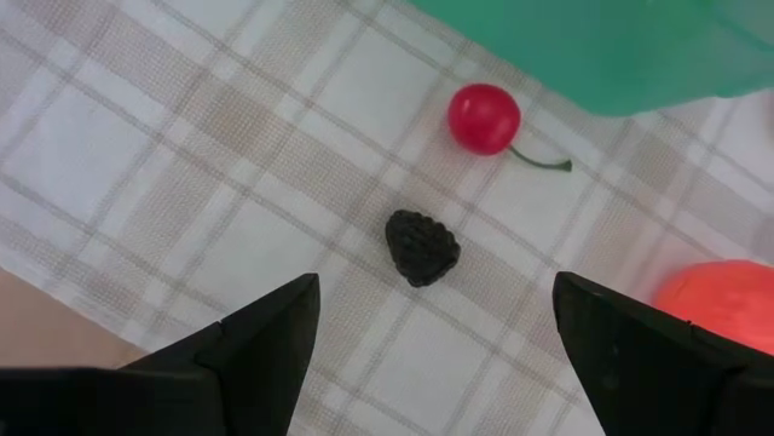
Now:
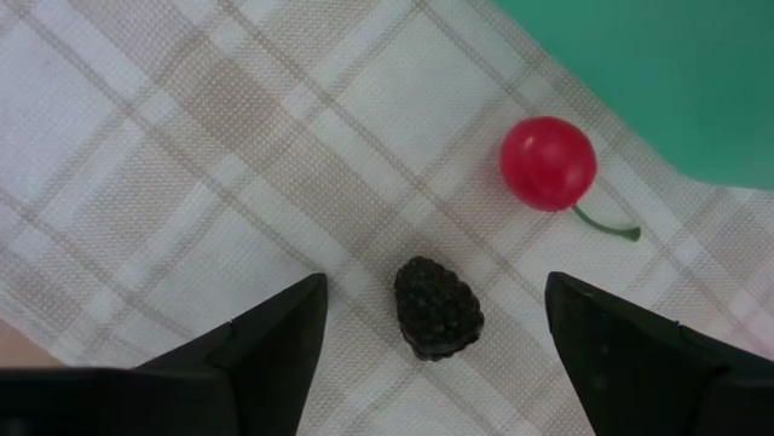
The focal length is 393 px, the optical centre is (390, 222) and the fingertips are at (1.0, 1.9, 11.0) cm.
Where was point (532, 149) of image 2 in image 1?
[469, 111]
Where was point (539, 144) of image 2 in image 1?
[474, 107]
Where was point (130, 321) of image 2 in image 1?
[178, 303]
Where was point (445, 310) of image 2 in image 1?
[425, 241]
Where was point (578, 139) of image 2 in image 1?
[501, 96]
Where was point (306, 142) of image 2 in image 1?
[298, 138]
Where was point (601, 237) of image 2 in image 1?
[543, 173]
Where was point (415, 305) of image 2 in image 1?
[402, 242]
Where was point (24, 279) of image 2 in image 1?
[93, 281]
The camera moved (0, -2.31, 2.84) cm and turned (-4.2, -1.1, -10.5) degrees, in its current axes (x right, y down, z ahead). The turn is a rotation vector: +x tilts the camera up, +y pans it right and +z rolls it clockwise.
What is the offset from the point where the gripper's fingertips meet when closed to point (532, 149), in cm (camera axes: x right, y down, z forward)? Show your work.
Same point in image 1: (469, 111)
Lens distortion: small
Corrected for the turn = (469, 111) rotated by (4.2, 1.1, 10.5) degrees = (501, 96)
Disparity in y = 96 - 149 = -53 px
Pixels from centre = 96 - 222 = -126 px
Depth = (focal length * move down - pixels from centre * move ahead) / disparity = (393 * (-2.31) - (-126) * 2.84) / (-53) = (-907.83 - (-357.84)) / (-53) = -549.99 / (-53) = 10.4 cm
Right of the camera = (x - centre x) * depth / focal length = (532 - 390) * 10.4 / 393 = 3.8 cm
Down from the camera = (y - centre y) * depth / focal length = (149 - 222) * 10.4 / 393 = -1.9 cm
Offset = (right, down, depth) - fingertips = (3.8, -1.9, 10.4) - (1.0, 1.9, 11.0) = (2.8, -3.8, -0.6) cm
Would the fingertips close on that exact spot? no
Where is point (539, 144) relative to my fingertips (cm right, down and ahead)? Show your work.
Same point in image 1: (474, 107)
Lens distortion: small
Corrected for the turn = (474, 107) rotated by (4.2, 1.1, 10.5) degrees = (507, 93)
Disparity in y = 93 - 144 = -51 px
Pixels from centre = 93 - 222 = -129 px
Depth = (focal length * move down - pixels from centre * move ahead) / disparity = (393 * (-2.31) - (-129) * 2.84) / (-51) = (-907.83 - (-366.36)) / (-51) = -541.47 / (-51) = 10.6 cm
Right of the camera = (x - centre x) * depth / focal length = (539 - 390) * 10.6 / 393 = 4.0 cm
Down from the camera = (y - centre y) * depth / focal length = (144 - 222) * 10.6 / 393 = -2.1 cm
Offset = (right, down, depth) - fingertips = (4.0, -2.1, 10.6) - (1.0, 1.9, 11.0) = (3.0, -4.0, -0.4) cm
Would the fingertips close on that exact spot? no
